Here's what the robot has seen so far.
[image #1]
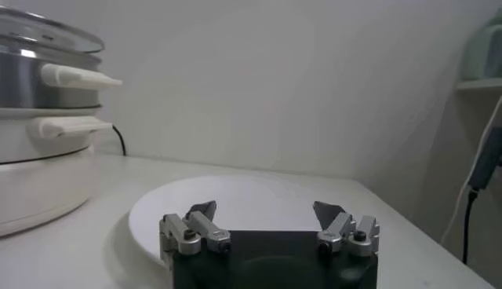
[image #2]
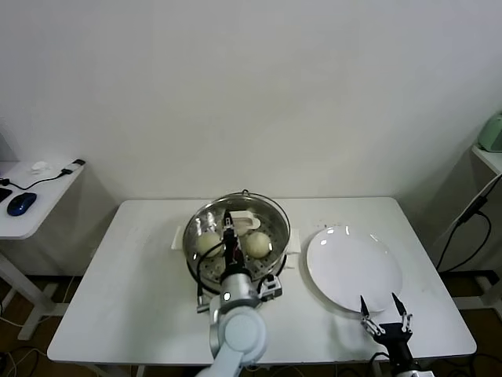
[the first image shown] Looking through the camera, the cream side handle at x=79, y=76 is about 29 centimetres away.
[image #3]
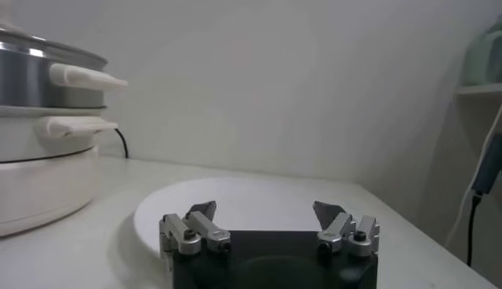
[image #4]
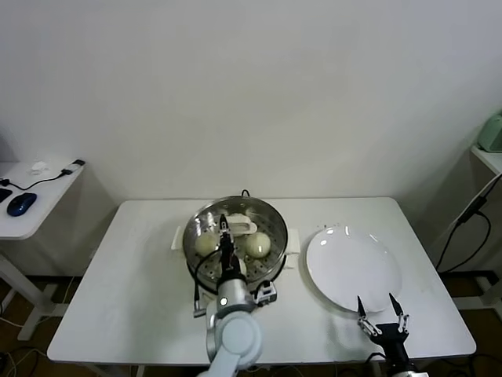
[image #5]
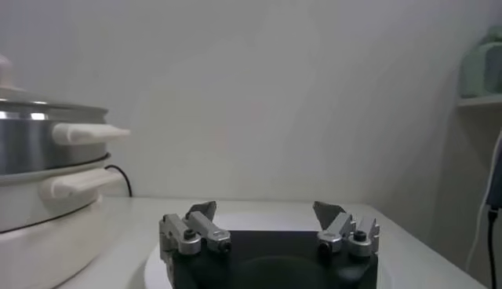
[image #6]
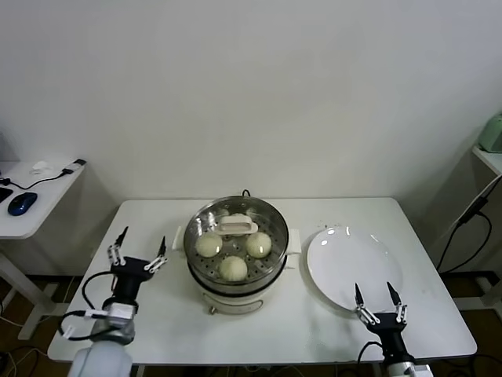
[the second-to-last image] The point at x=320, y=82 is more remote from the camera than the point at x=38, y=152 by 39 centimetres.
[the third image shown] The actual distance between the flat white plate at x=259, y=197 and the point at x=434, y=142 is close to 55 centimetres.
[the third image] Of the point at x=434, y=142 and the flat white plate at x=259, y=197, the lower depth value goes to the flat white plate at x=259, y=197.
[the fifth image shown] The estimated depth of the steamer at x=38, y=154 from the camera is 27 centimetres.
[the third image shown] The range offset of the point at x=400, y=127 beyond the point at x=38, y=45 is 43 centimetres.
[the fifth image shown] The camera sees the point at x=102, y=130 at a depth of 32 centimetres.
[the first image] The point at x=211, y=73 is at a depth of 66 centimetres.
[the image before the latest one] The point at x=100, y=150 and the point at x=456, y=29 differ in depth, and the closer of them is the point at x=100, y=150.
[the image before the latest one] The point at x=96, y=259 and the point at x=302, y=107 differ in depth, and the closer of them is the point at x=96, y=259.
